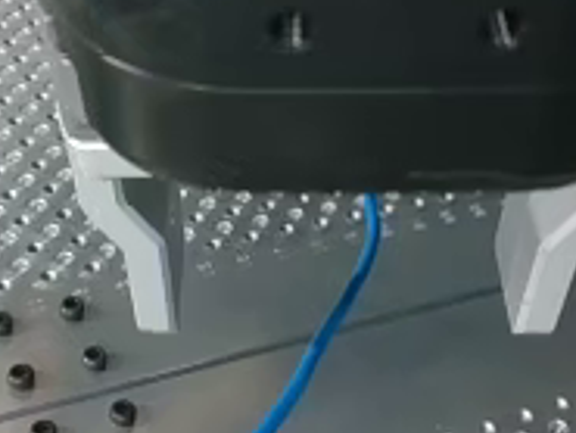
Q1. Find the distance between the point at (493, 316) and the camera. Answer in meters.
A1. 0.441 meters

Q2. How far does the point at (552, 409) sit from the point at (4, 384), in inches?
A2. 8.9 inches

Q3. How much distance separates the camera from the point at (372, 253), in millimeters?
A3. 458 millimeters

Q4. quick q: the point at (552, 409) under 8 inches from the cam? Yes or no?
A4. no

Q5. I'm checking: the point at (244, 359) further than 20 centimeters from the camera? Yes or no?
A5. yes

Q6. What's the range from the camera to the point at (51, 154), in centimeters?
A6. 48.4 centimeters

